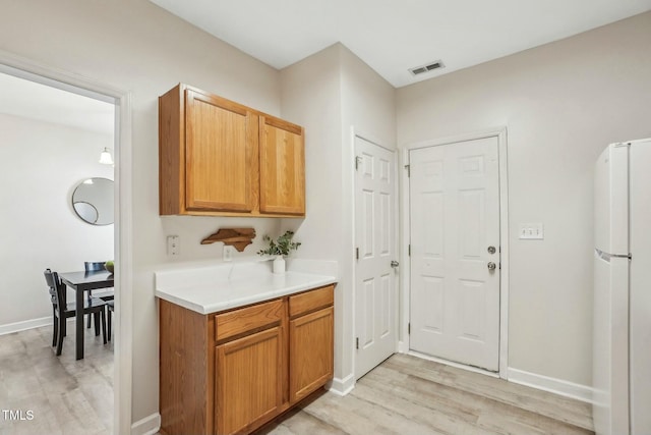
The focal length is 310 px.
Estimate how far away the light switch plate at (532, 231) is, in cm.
252.7
